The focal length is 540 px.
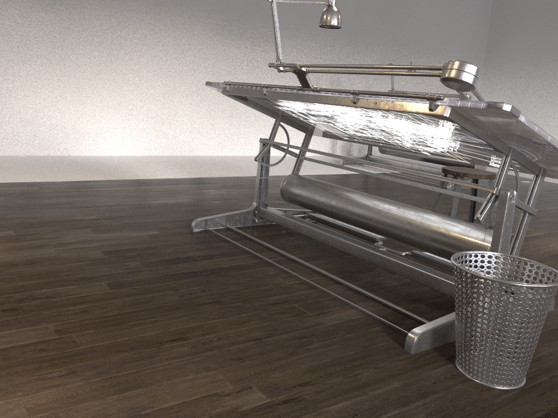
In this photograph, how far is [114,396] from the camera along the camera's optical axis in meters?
1.56

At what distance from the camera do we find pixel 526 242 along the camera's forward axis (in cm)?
380

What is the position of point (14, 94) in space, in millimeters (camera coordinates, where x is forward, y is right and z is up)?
(5562, -2738, 1188)

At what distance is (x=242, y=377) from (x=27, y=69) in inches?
197

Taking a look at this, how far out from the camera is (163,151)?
21.9 feet

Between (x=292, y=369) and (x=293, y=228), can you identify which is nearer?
(x=292, y=369)

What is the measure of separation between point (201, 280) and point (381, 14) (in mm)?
6900

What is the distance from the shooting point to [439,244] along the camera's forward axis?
2.57 metres

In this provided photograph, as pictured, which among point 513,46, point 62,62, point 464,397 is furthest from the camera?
point 513,46

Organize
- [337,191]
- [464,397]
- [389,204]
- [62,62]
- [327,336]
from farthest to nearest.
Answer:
[62,62] → [337,191] → [389,204] → [327,336] → [464,397]

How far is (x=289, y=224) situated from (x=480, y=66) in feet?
26.5

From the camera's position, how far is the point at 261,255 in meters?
2.99

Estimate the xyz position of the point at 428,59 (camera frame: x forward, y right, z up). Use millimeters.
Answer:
(9066, 2513, 2528)

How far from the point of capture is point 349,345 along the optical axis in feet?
6.56

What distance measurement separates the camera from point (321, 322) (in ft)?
7.15

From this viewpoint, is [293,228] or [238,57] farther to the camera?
[238,57]

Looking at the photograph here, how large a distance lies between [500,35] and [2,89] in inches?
323

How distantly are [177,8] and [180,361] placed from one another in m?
5.47

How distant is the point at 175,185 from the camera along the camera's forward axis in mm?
4811

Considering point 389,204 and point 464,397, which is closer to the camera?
point 464,397

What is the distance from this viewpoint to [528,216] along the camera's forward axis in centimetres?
236

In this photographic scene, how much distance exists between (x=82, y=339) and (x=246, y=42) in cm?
575

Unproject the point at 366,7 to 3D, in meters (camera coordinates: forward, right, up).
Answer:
(8.04, 1.32, 3.03)
